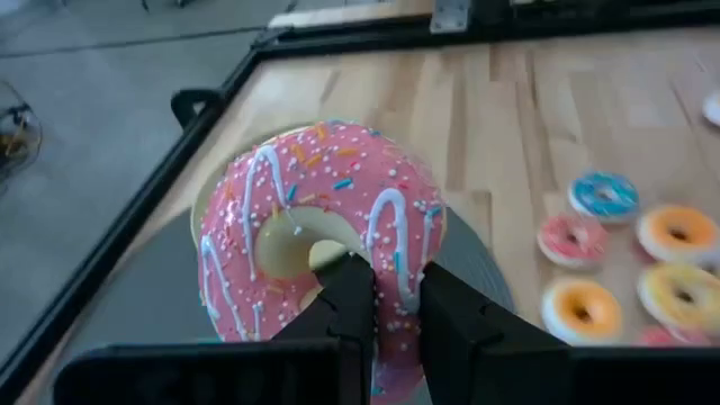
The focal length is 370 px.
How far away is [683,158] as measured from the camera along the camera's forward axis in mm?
317

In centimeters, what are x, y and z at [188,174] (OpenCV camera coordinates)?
(-21.3, -3.7, 44.1)

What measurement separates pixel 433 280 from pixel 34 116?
3.79 meters

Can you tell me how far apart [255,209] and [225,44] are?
11.175 ft

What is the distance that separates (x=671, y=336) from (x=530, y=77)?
1.047 feet

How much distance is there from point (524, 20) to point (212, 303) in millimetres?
536

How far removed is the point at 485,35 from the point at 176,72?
117.38 inches

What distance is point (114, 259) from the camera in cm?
36.4

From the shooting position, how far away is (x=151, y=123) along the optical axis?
95.47 inches

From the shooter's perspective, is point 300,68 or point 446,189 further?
point 300,68

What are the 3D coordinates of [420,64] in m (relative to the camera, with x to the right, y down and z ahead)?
(0.078, -0.194, 0.502)

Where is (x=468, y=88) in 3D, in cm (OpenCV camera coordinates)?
(12.8, -14.3, 44.3)

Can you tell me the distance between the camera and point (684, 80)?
38.0cm

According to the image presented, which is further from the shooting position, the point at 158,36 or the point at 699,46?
the point at 158,36

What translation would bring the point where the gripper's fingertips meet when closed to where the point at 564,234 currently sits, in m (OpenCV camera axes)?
(0.141, 0.003, 0.162)

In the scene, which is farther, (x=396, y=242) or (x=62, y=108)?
(x=62, y=108)

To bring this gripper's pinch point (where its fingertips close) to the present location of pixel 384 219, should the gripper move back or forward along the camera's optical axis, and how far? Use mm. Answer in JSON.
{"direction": "back", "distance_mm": 21}

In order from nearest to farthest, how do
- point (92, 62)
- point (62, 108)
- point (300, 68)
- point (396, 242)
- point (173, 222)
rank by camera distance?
point (396, 242), point (173, 222), point (300, 68), point (62, 108), point (92, 62)

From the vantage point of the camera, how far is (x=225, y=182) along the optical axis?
0.11 metres

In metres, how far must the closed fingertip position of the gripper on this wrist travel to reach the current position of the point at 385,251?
0.02

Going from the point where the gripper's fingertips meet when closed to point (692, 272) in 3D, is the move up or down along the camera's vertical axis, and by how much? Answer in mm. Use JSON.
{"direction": "down", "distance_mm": 25}

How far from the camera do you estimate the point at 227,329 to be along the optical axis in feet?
0.34

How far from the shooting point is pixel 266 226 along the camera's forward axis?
10.1 cm

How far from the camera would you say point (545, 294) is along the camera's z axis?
26.3 centimetres

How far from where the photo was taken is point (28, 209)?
206.8 centimetres

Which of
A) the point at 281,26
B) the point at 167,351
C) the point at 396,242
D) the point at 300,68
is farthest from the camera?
the point at 281,26

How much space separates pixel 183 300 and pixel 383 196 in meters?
0.29
